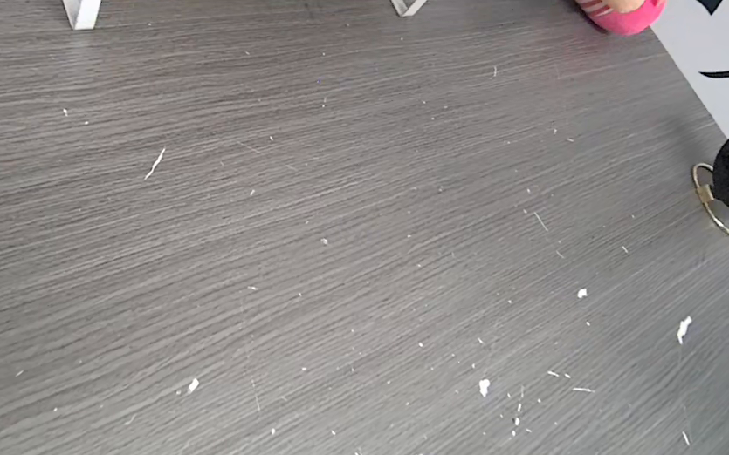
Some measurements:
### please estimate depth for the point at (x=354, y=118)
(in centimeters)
42.6 cm

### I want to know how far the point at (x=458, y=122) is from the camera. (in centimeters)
48.9 cm

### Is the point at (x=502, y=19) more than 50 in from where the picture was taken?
no

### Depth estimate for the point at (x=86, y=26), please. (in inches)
12.3 in

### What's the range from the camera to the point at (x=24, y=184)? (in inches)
10.5 in

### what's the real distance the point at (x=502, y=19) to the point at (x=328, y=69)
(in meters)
0.235 m

